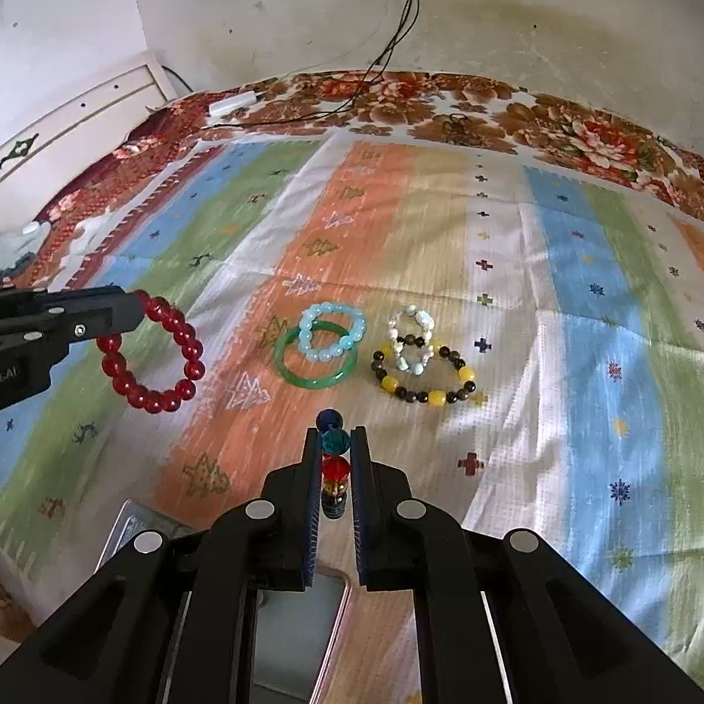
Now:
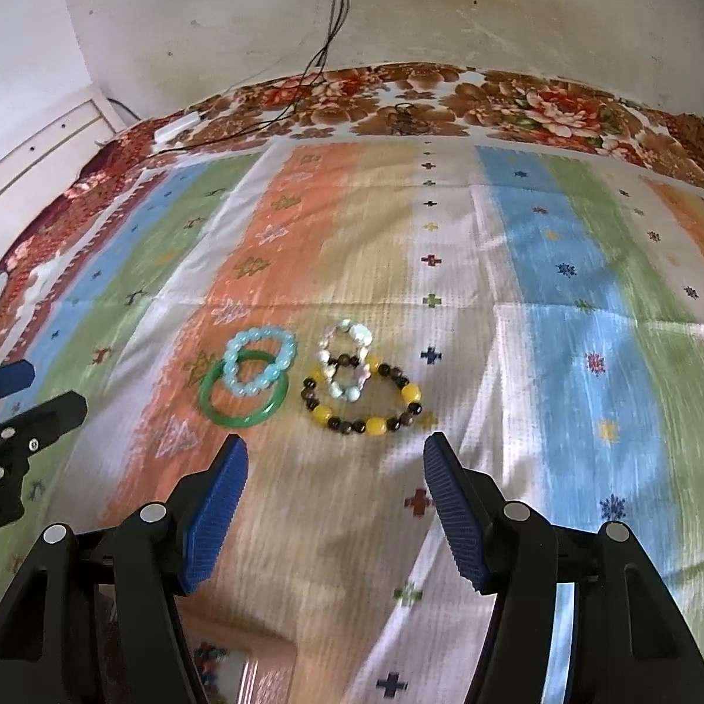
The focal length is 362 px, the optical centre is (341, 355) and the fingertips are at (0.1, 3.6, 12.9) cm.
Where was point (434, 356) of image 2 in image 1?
[485, 346]
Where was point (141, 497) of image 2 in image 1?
[208, 445]
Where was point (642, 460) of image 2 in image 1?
[646, 456]
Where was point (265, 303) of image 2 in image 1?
[335, 282]
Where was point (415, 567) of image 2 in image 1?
[466, 517]
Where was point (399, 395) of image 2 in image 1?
[456, 374]
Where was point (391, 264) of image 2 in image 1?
[449, 263]
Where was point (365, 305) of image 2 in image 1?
[427, 296]
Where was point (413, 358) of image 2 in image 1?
[468, 346]
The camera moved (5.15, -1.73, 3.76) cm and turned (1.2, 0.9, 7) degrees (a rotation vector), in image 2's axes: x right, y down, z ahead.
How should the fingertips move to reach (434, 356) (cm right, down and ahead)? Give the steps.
Same point in image 1: (485, 346)
Lens distortion: too large to triangulate
Depth by eye ≈ 27.1 cm
Right of the camera = (x - centre x) × depth / focal length = (434 - 341) × 27.1 / 362 = 7.0 cm
Down from the camera = (y - centre y) × depth / focal length = (356 - 355) × 27.1 / 362 = 0.1 cm
Offset = (right, down, depth) - fingertips = (7.0, 0.1, 27.1) - (0.1, 3.6, 12.9) = (6.9, -3.5, 14.2) cm
Between the fingers? no
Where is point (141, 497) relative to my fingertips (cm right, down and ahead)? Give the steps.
Same point in image 1: (208, 445)
Lens distortion: too large to triangulate
Depth by eye ≈ 23.0 cm
Right of the camera ≈ -15.3 cm
Down from the camera ≈ 10.8 cm
Offset = (right, down, depth) - fingertips = (-15.3, 10.8, 23.0) - (0.1, 3.6, 12.9) = (-15.4, 7.2, 10.1) cm
Between the fingers? no
